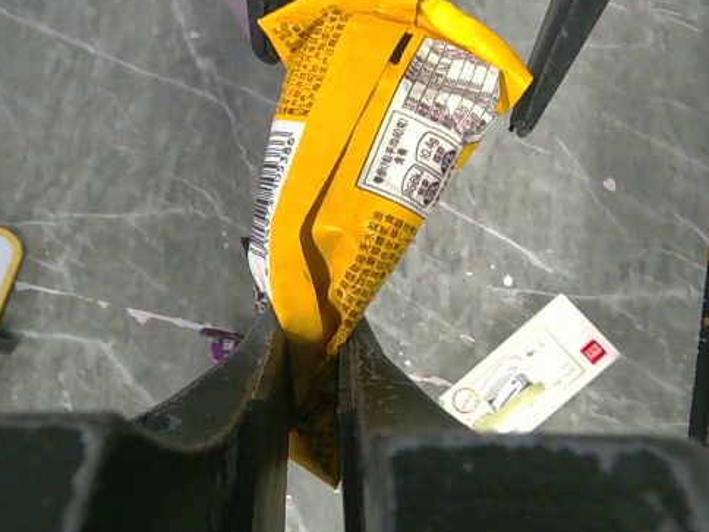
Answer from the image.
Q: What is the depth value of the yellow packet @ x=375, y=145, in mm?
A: 113 millimeters.
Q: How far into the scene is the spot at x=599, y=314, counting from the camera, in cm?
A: 41 centimeters.
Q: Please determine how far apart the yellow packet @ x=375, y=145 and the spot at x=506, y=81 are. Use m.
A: 0.03 meters.
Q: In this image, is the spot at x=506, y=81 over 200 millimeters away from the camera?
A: Nope.
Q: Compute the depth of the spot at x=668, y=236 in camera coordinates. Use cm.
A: 42 centimeters.
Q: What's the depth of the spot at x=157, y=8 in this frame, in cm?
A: 54 centimeters.
